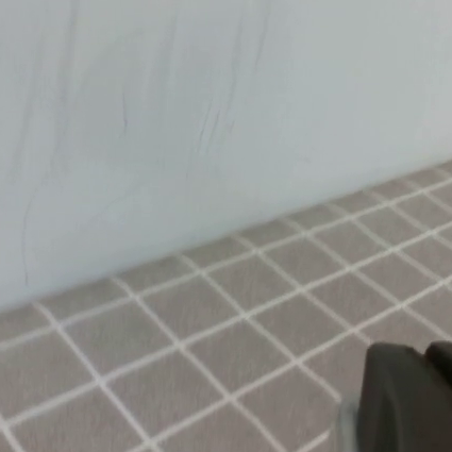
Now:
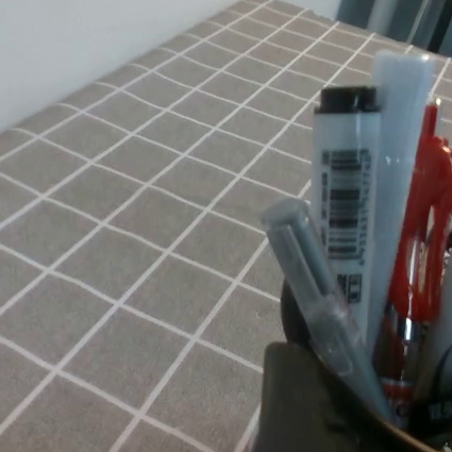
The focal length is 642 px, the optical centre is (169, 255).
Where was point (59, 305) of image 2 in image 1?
[231, 437]
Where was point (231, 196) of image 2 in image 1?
hidden
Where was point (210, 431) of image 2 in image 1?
out of view
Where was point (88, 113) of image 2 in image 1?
[312, 235]
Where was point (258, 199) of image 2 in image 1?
out of view
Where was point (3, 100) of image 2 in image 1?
[234, 209]
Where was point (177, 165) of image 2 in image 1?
[391, 313]
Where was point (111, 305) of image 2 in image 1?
out of view
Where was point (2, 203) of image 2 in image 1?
[206, 311]
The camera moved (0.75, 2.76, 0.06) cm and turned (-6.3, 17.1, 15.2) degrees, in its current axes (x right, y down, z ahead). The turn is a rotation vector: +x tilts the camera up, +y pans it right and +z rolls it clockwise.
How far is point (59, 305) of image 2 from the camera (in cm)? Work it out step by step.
In image 1: (231, 437)
Lens distortion: small
With the camera's turn undone = (231, 437) rotated by (6.3, -17.1, -15.2) degrees = (76, 367)
Shift in y = 367 - 305 = 62 px
Pixels from centre = 367 - 255 = 112 px
Depth = (focal length * move down - pixels from centre * move ahead) / shift = (642 * 2.76 - 112 * 0.06) / 62 = (1771.92 - 6.72) / 62 = 1765.2 / 62 = 28.5 cm
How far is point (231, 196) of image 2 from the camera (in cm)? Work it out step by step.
In image 1: hidden, so can't triangulate
Depth ≈ 37.5 cm
